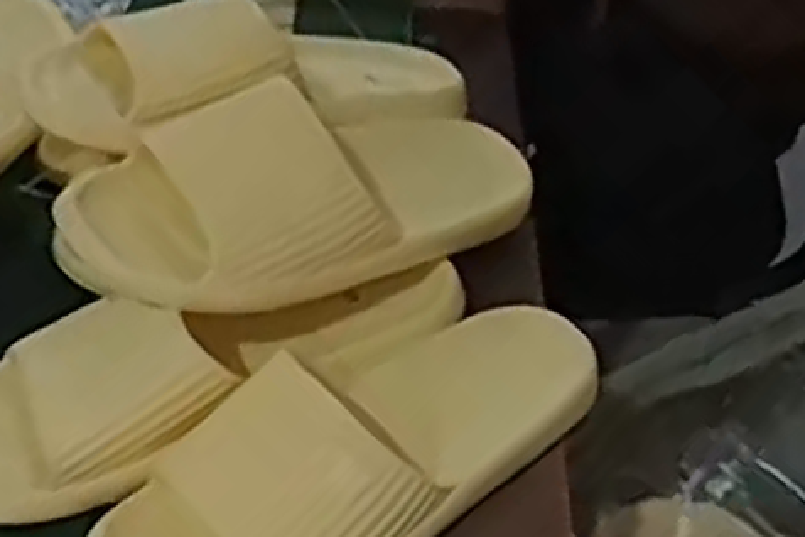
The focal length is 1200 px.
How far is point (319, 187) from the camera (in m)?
0.585
